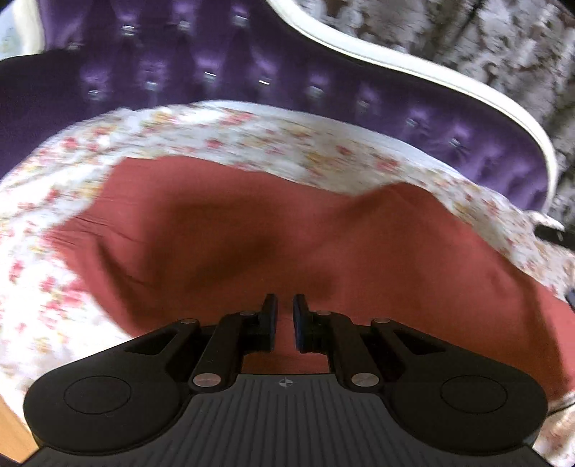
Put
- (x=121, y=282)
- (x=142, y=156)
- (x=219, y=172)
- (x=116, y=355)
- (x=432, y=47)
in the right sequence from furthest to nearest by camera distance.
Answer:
1. (x=432, y=47)
2. (x=142, y=156)
3. (x=219, y=172)
4. (x=121, y=282)
5. (x=116, y=355)

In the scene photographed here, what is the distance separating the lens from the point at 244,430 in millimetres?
44

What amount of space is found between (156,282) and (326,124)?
37.6cm

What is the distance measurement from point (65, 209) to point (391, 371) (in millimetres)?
301

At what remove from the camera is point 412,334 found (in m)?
0.079

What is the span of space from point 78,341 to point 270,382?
0.178 meters

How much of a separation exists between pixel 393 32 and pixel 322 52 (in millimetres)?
157

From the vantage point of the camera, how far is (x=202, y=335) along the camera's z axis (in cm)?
8.7

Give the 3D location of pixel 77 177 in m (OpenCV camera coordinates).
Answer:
(-0.244, -0.073, 0.237)

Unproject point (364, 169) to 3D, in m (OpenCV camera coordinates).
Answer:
(0.110, -0.098, 0.353)

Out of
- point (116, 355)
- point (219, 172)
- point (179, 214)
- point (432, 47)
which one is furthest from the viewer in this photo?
point (432, 47)

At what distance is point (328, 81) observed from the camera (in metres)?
0.414

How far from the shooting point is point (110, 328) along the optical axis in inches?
6.19

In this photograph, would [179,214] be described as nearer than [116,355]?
No

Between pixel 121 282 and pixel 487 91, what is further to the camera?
pixel 487 91

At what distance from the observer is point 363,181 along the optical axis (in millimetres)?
330

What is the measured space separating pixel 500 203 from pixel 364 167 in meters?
0.346

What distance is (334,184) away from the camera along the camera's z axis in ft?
1.030

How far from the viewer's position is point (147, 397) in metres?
0.049

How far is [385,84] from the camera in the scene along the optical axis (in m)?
0.400

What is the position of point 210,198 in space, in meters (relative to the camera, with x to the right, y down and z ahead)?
(-0.062, -0.034, 0.213)

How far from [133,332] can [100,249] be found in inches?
2.54

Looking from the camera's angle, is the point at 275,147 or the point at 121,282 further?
the point at 275,147
